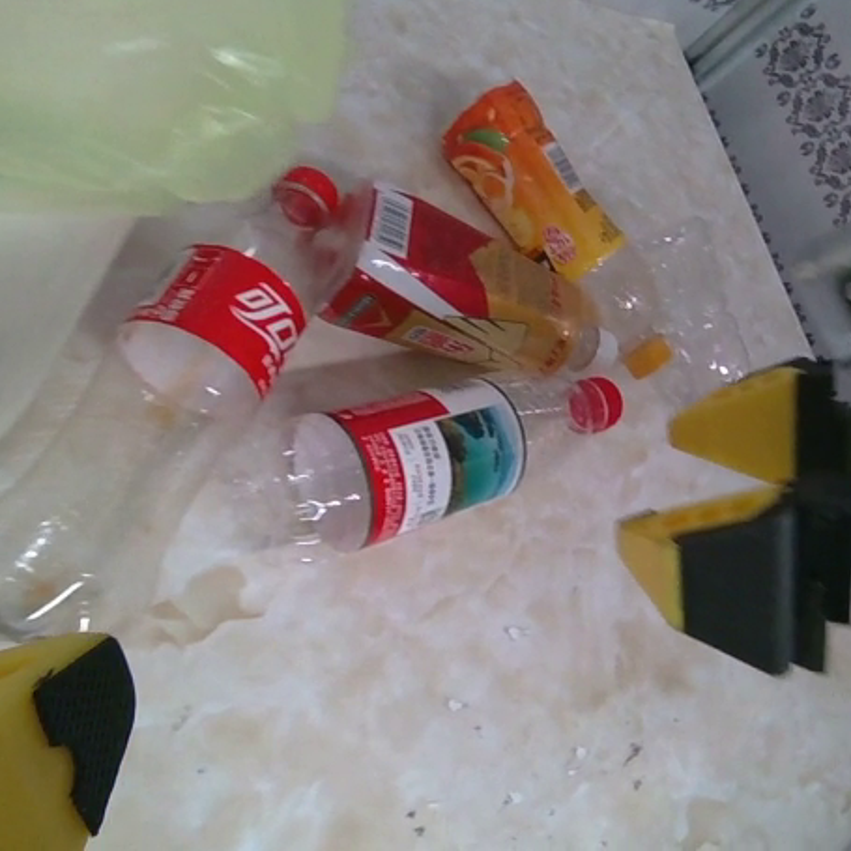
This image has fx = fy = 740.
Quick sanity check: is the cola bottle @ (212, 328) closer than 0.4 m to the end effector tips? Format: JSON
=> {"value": true}
